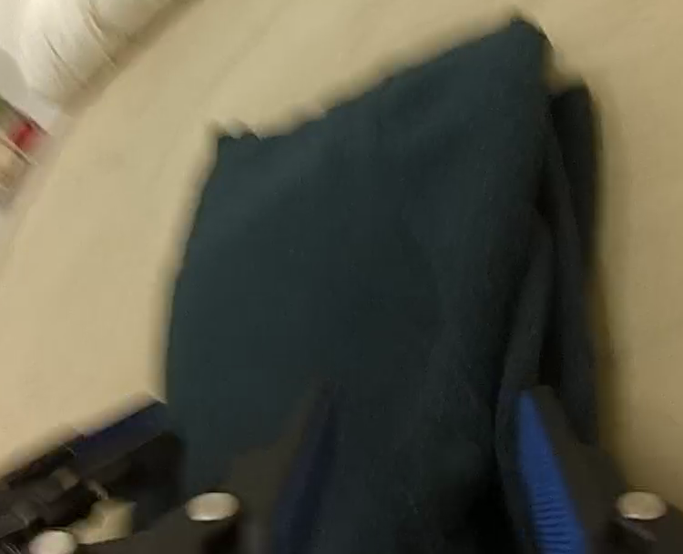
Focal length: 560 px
Could you tell me how far apart the spot at x=641, y=277 and the spot at x=660, y=481 really are? Reply in plain English.
That's roughly 64 mm.
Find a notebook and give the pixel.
There isn't a notebook in this view.
If you stretched a string from the spot at x=129, y=143 straight to the spot at x=79, y=72, how long would it be? Reply in plain English.
Close to 839 mm.
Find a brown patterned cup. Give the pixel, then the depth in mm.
I can't tell, because I don't see any brown patterned cup.
